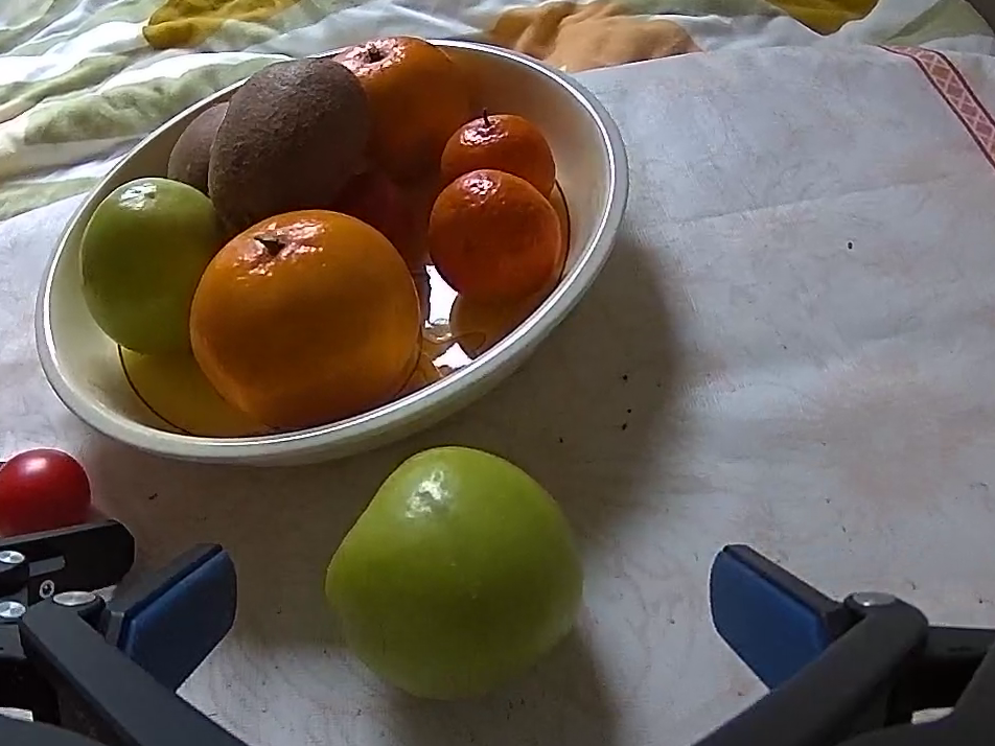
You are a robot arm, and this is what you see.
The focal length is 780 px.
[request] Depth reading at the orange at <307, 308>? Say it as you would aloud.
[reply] Nineteen centimetres
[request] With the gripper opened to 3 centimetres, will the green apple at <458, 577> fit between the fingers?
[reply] No
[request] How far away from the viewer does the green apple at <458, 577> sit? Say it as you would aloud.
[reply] Fourteen centimetres
